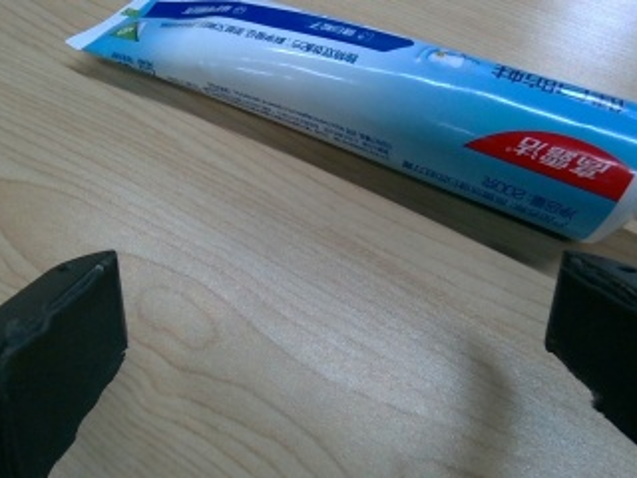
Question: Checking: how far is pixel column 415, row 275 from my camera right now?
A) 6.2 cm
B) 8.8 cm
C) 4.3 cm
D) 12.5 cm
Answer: D)

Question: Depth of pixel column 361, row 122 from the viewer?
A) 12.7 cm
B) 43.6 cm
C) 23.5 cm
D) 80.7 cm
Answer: A)

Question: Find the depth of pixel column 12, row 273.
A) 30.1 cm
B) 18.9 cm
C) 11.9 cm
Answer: C)

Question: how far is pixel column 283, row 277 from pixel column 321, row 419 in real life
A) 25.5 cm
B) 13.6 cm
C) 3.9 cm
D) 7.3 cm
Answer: C)

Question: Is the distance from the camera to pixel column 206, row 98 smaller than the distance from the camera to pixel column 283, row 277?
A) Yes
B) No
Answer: B)

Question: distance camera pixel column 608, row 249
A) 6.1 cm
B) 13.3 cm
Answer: B)

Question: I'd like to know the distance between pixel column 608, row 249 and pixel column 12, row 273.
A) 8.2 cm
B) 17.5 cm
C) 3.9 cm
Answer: B)

